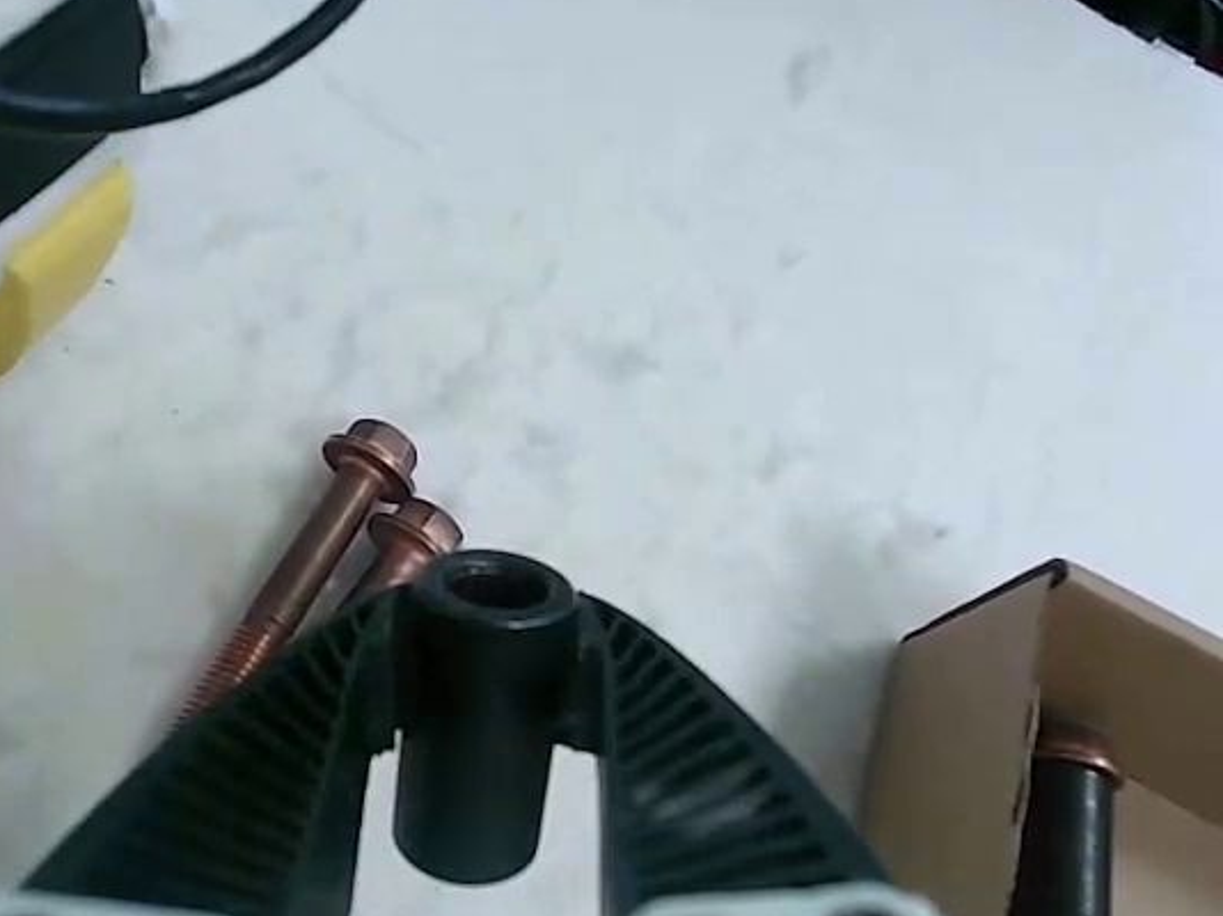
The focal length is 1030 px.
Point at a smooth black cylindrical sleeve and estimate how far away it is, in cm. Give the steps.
Pixel: (479, 713)
Endpoints: (478, 883), (499, 552)
Apparent size = √((499 − 478)² + (883 − 552)²) = 332 px
Physical size ≈ 4.3 cm
Distance = focal length × physical size / apparent size = 1030 × 4.3 / 332 = 13.3 cm
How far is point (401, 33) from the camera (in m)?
0.28
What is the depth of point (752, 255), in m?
0.28
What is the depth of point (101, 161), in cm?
14.6
